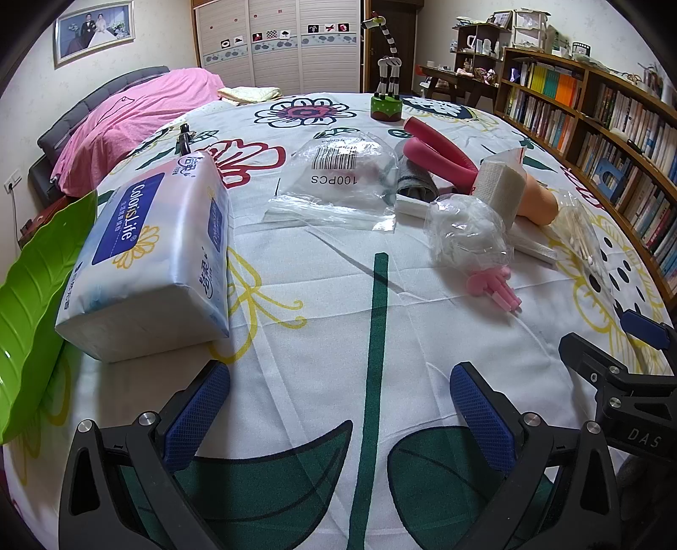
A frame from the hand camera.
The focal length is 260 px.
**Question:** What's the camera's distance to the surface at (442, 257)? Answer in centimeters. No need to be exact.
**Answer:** 14 cm

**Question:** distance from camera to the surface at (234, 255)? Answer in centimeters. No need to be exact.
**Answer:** 15 cm

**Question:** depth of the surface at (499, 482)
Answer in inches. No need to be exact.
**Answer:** 3 in

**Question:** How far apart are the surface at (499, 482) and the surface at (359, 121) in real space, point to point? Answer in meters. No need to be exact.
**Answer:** 0.38 m

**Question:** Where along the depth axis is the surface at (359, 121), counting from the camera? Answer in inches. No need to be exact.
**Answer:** 12 in

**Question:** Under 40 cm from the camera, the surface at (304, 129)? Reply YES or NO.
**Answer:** YES

